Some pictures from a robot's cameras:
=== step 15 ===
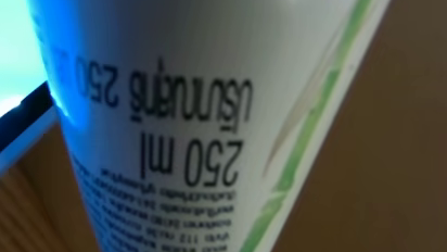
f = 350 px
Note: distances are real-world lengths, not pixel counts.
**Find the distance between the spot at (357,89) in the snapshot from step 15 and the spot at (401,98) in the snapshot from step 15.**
2.4 cm

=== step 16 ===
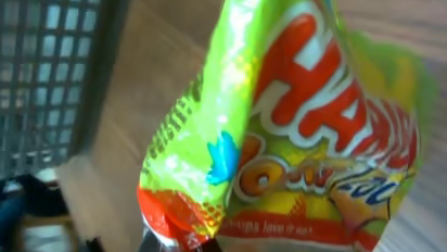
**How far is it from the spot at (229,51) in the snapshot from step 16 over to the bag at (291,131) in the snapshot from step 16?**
3.4 cm

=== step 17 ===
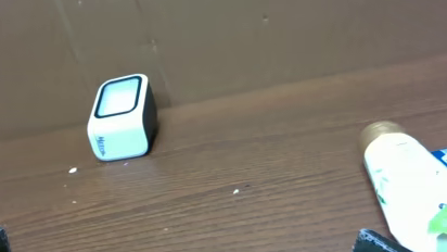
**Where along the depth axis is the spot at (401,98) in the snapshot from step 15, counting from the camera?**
20.0 cm

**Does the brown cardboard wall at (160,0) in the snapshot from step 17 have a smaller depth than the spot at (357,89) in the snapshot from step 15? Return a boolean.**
false

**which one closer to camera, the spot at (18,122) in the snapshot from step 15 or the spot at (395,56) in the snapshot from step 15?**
the spot at (18,122) in the snapshot from step 15

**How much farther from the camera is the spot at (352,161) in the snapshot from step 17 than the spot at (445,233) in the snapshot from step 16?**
20.9 cm

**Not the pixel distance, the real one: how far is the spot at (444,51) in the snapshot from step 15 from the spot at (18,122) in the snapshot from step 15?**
19.2 cm

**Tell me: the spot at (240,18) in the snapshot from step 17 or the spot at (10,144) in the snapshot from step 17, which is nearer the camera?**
the spot at (240,18) in the snapshot from step 17

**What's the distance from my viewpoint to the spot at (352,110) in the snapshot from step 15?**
20.4 cm

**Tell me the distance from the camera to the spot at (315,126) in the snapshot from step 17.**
48.2 cm

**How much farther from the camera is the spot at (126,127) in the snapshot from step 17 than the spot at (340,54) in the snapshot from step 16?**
40.0 cm

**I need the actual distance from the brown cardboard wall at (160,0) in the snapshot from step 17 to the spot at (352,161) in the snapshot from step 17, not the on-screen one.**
38.0 cm

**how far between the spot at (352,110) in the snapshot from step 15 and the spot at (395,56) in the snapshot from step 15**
3.5 cm

